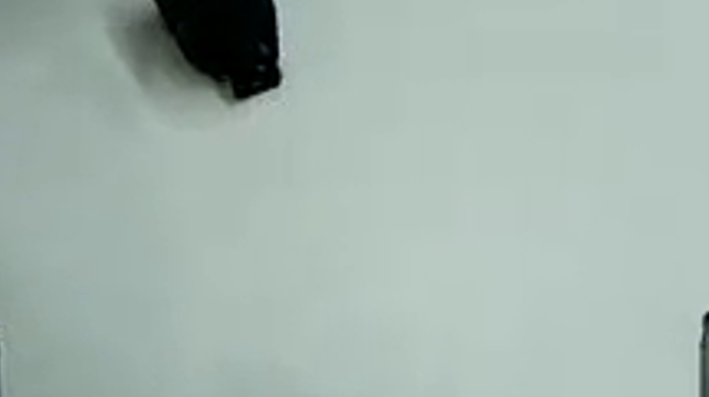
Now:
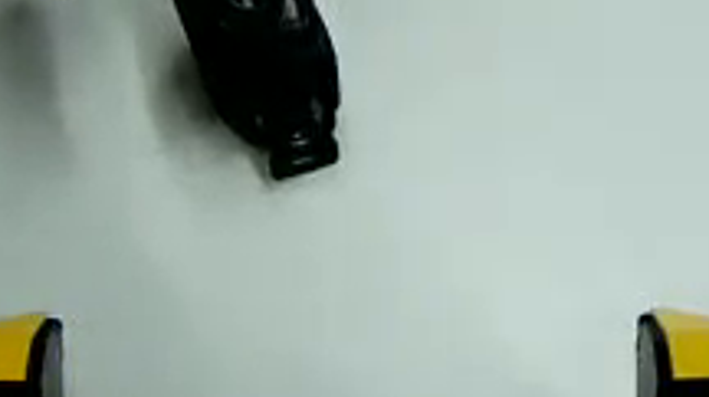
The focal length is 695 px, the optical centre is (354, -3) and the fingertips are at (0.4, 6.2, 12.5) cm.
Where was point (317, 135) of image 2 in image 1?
[268, 65]
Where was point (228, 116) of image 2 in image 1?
[191, 56]
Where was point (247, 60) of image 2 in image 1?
[209, 14]
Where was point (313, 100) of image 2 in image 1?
[260, 43]
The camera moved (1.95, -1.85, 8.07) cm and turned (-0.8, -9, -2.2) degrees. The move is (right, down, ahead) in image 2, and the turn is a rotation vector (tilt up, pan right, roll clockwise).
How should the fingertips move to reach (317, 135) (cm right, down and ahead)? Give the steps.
Match in image 1: (268, 65)
Lens distortion: small
Without the rotation = (268, 65) rotated by (0.8, 9, 2.2) degrees = (375, 54)
Shift in y = 54 − 135 = -81 px
Pixels from centre = 54 − (-3) = 57 px
Depth = (focal length × move down − pixels from centre × move ahead) / shift = (695 × (-1.85) − 57 × 8.07) / (-81) = (-1285.75 − 459.99) / (-81) = -1745.74 / (-81) = 21.6 cm
Right of the camera = (x − centre x) × depth / focal length = (317 − 354) × 21.6 / 695 = -1.1 cm
Down from the camera = (y − centre y) × depth / focal length = (135 − (-3)) × 21.6 / 695 = 4.3 cm
From the fingertips = (right, down, depth) − fingertips = (-1.1, 4.3, 21.6) − (0.4, 6.2, 12.5) = (-1.5, -1.9, 9.1) cm
Between the fingers? no
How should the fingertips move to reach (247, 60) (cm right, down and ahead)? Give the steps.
Match in image 1: (209, 14)
Lens distortion: small
Without the rotation = (209, 14) rotated by (0.8, 9, 2.2) degrees = (320, 1)
Shift in x = 320 − 247 = 73 px
Pixels from centre = 320 − 354 = -34 px
Depth = (focal length × move right − pixels from centre × move ahead) / shift = (695 × 1.95 − (-34) × 8.07) / 73 = (1355.25 − (-274.38)) / 73 = 1629.63 / 73 = 22.3 cm
Right of the camera = (x − centre x) × depth / focal length = (247 − 354) × 22.3 / 695 = -3.4 cm
Down from the camera = (y − centre y) × depth / focal length = (60 − (-3)) × 22.3 / 695 = 2.0 cm
From the fingertips = (right, down, depth) − fingertips = (-3.4, 2.0, 22.3) − (0.4, 6.2, 12.5) = (-3.8, -4.2, 9.8) cm
Between the fingers? no
